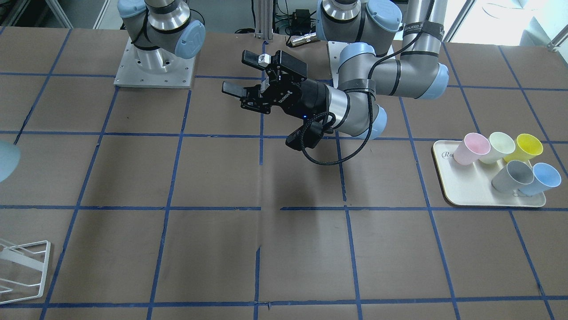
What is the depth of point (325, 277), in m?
0.770
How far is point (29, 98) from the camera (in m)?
0.997
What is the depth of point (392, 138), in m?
0.989
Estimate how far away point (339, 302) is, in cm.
74.3
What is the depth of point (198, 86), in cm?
105.9
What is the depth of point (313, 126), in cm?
50.9
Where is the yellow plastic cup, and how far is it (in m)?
(527, 146), 0.932 m
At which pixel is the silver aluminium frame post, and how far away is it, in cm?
(264, 15), 111.1 cm
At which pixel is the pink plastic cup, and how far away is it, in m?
(473, 146), 0.933 m
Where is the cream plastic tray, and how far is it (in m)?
(470, 184), 0.913 m
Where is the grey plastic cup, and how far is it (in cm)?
(511, 177), 86.2 cm
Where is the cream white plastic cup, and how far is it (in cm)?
(501, 145), 92.9 cm
